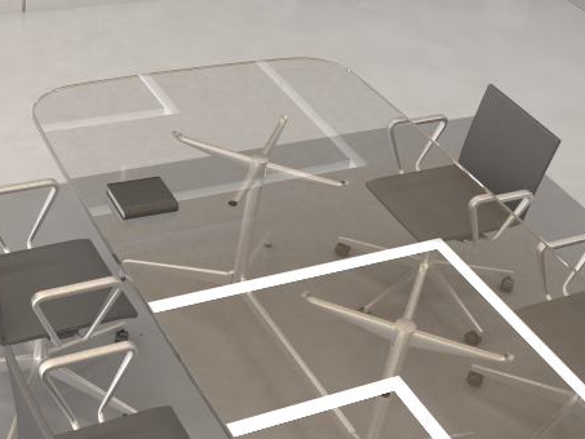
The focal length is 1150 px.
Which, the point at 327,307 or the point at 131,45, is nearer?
the point at 327,307

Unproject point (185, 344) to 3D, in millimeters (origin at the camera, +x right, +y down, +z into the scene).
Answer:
(-290, 337, 3089)

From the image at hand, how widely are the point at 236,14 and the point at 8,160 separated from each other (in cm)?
199

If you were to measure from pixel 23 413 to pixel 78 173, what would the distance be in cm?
102

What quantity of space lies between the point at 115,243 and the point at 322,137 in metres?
1.00

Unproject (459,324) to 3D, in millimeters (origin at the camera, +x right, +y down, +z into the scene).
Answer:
(484, 306, 3351)

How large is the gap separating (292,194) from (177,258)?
0.55 m

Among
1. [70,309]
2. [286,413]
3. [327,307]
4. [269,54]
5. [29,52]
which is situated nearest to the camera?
[286,413]

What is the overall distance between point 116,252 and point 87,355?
15.0 inches

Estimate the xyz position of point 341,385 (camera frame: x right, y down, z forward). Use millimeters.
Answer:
(130, 443, 3061)

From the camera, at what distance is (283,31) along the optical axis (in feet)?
20.9

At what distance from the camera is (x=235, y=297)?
129 inches

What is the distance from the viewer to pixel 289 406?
2.96 metres

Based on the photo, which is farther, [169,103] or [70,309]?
[169,103]

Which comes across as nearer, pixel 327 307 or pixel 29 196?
pixel 327 307

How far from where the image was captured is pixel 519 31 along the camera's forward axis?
22.5 ft

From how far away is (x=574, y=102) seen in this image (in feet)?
20.4

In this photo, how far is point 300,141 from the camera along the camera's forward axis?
4.04 metres

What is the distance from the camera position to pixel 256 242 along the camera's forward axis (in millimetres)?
3518

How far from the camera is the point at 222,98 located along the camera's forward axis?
13.8ft

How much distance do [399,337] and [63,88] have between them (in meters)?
1.60

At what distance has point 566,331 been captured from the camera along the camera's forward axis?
3.41m

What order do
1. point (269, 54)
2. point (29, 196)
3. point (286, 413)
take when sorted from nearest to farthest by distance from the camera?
point (286, 413) → point (29, 196) → point (269, 54)
